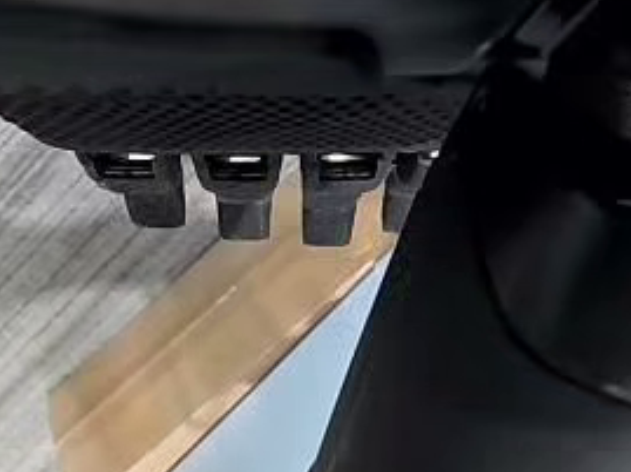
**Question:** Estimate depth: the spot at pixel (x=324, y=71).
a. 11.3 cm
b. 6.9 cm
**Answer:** b

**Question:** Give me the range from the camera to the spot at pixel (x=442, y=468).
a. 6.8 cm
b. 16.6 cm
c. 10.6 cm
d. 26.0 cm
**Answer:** a

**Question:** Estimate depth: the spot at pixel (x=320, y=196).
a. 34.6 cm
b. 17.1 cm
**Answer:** b

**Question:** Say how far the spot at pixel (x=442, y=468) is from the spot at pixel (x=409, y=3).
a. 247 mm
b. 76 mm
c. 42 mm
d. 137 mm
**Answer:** c

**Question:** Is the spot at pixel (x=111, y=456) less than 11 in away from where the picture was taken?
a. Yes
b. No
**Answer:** b

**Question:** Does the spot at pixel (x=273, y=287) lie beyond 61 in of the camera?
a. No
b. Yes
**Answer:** a

